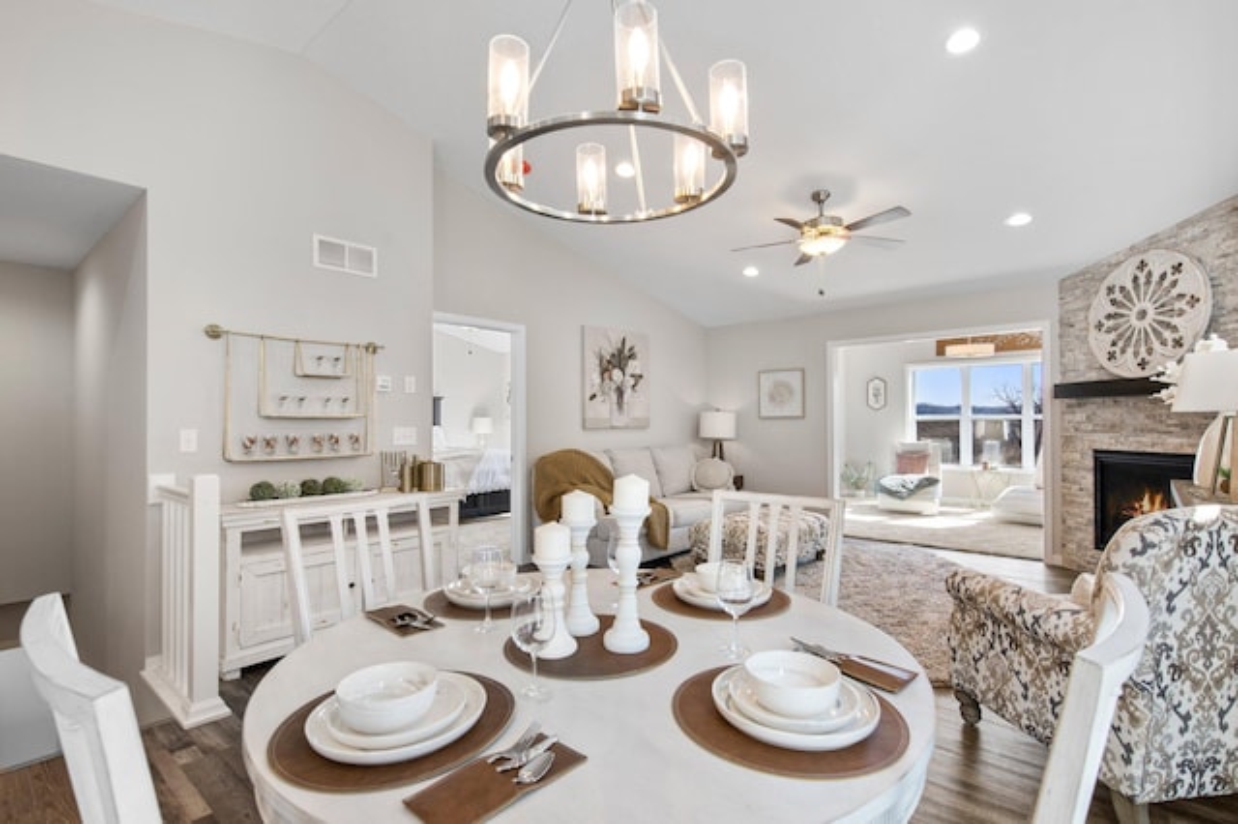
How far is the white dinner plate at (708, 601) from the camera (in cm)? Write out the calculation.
Edge pixels: (671, 585), (771, 596)
Physical span ≈ 27.8 cm
Span in pixels = sqrt((771 - 671)^2 + (596 - 585)^2) = 101 px
Focal length ≈ 600 px
Distance from the camera = focal length * physical span / span in pixels = 600 * 27.8 / 101 = 165.1 cm
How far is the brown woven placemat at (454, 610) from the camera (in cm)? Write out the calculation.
Edge pixels: (427, 595), (479, 620)
Physical span ≈ 15.6 cm
Span in pixels = sqrt((479 - 427)^2 + (620 - 595)^2) = 58 px
Distance from the camera = focal length * physical span / span in pixels = 600 * 15.6 / 58 = 161.4 cm
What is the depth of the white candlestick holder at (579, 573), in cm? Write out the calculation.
Edge pixels: (577, 522), (583, 637)
Physical span ≈ 27.1 cm
Span in pixels = sqrt((583 - 577)^2 + (637 - 522)^2) = 115 px
Distance from the camera = focal length * physical span / span in pixels = 600 * 27.1 / 115 = 141.4 cm
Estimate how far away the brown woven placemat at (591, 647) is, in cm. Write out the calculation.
Edge pixels: (504, 658), (676, 637)
Physical span ≈ 36.5 cm
Span in pixels = sqrt((676 - 504)^2 + (658 - 637)^2) = 173 px
Distance from the camera = focal length * physical span / span in pixels = 600 * 36.5 / 173 = 126.6 cm
